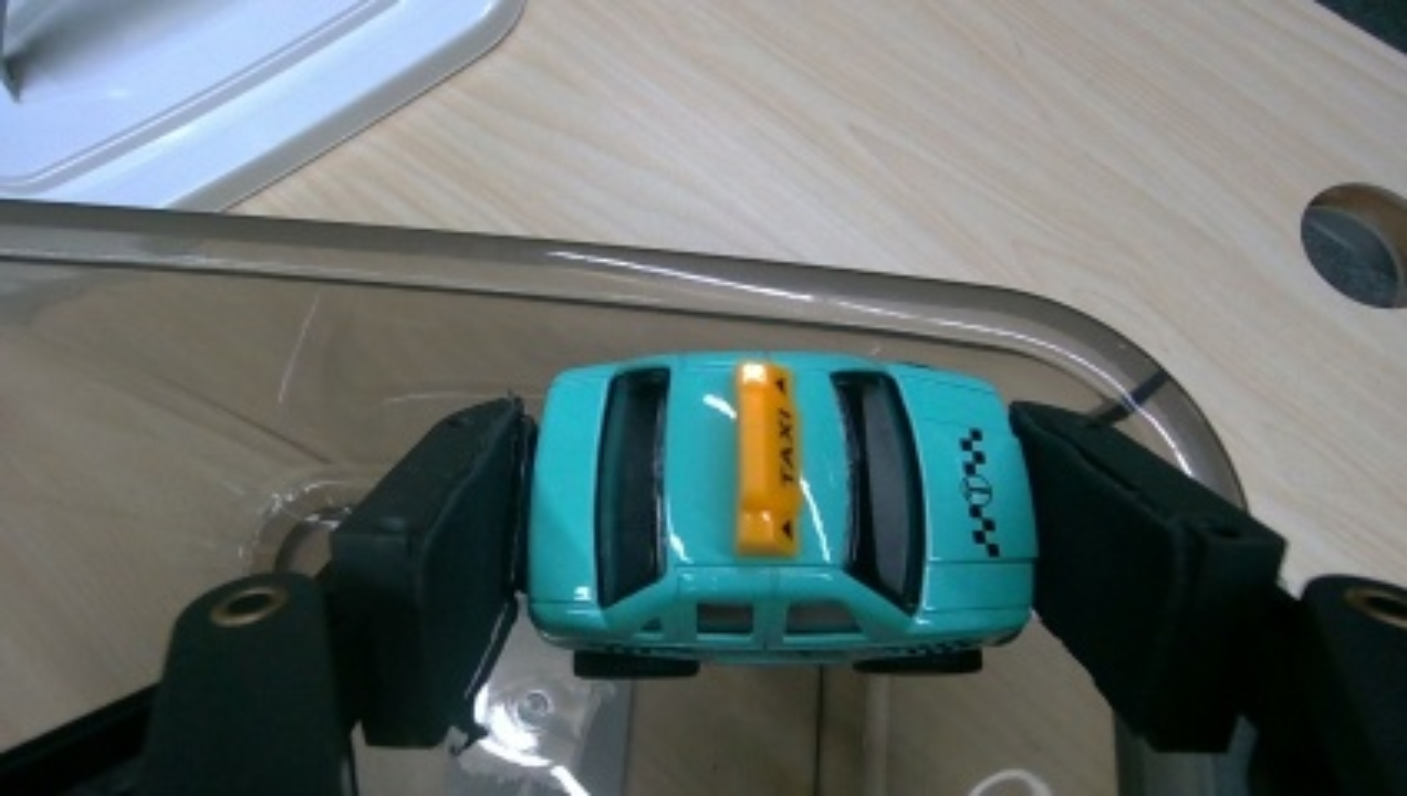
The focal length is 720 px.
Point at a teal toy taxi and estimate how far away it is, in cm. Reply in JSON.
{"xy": [778, 519], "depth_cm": 7.7}
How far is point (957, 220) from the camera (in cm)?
25.7
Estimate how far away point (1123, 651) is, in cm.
7.2
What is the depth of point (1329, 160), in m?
0.267
